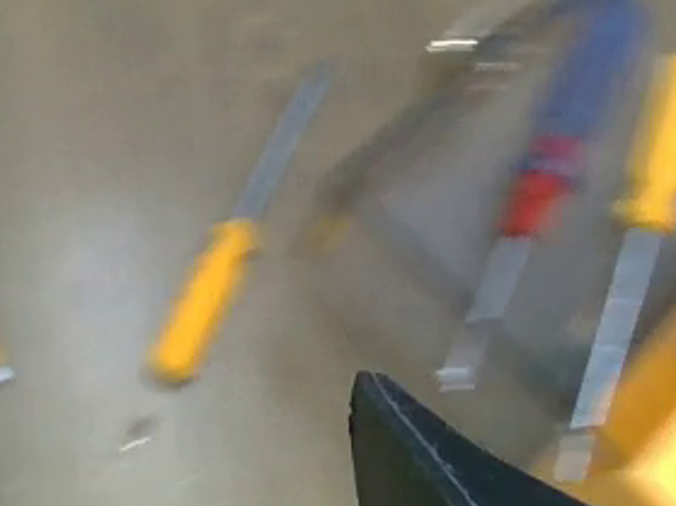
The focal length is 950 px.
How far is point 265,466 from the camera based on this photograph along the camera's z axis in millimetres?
363

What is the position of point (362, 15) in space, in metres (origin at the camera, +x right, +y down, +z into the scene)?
(0.010, -0.108, 0.441)

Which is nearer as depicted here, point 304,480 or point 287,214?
point 304,480

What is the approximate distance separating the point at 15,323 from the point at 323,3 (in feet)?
0.658

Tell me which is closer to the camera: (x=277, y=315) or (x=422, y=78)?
(x=277, y=315)

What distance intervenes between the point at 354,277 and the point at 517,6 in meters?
0.161

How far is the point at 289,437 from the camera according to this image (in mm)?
369

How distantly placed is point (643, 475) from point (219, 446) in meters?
0.172

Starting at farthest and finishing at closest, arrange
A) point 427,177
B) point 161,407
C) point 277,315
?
1. point 427,177
2. point 277,315
3. point 161,407

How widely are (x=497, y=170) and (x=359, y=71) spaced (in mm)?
75

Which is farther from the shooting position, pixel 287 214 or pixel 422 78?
pixel 422 78

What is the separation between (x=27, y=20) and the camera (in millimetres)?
401

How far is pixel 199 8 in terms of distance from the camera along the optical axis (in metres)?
0.423

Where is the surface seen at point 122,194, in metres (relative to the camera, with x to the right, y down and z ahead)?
(-0.089, -0.024, 0.385)

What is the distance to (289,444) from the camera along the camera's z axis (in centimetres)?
36.8

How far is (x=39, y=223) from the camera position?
373mm

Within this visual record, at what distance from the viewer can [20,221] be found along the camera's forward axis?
14.61 inches

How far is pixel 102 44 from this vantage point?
40.6cm

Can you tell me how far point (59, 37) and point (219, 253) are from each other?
0.397 ft

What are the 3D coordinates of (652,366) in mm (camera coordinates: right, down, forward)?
(101, 37, 326)

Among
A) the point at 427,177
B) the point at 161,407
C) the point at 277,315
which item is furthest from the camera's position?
the point at 427,177

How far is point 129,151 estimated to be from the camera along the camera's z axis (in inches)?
15.45

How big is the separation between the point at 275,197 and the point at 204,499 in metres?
0.128
